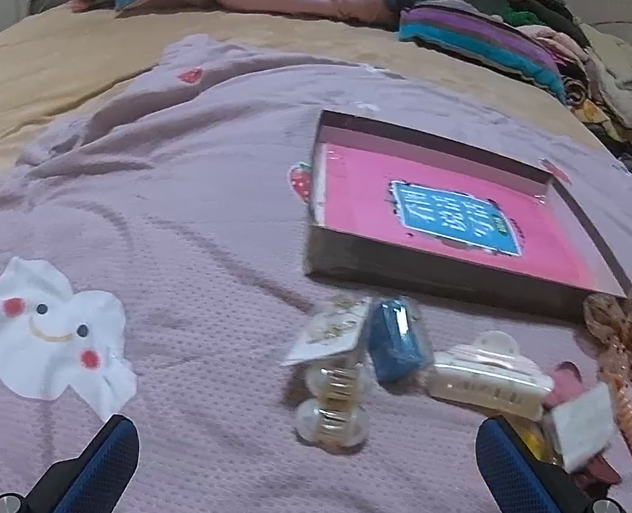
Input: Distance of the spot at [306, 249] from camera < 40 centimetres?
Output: yes
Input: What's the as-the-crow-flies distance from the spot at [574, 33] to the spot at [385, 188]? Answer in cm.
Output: 187.8
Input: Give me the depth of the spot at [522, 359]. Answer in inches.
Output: 8.8
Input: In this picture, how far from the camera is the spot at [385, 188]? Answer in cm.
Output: 39.2
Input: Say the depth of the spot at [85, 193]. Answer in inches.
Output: 12.2
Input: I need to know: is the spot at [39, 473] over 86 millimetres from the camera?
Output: yes
